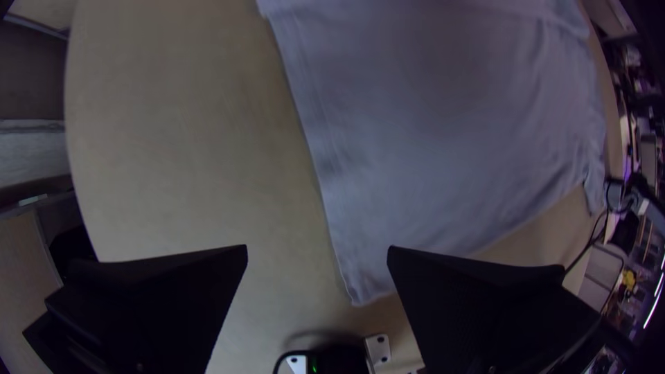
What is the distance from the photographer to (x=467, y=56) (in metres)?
0.185

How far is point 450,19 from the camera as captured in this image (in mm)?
179

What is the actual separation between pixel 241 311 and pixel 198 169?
14.4cm

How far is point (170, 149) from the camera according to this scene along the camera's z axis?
0.612 feet

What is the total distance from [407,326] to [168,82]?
13.77 inches

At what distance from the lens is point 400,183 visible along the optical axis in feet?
0.651

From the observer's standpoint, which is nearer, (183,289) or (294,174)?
(183,289)

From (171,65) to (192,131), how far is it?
0.073m

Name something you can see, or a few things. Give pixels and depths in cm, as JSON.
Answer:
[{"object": "shirt", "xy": [444, 125], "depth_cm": 19.3}]

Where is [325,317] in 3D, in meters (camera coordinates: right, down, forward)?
(0.008, 0.127, 0.214)

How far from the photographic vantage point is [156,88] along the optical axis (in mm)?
176

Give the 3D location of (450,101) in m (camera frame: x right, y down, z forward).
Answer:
(0.126, -0.084, 0.190)

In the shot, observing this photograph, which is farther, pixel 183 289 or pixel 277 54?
pixel 277 54

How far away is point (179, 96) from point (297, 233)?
0.165 m

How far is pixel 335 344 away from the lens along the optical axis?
219 mm

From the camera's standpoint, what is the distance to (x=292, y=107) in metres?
0.187

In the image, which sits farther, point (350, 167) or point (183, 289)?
point (350, 167)

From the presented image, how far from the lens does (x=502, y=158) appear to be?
199 millimetres
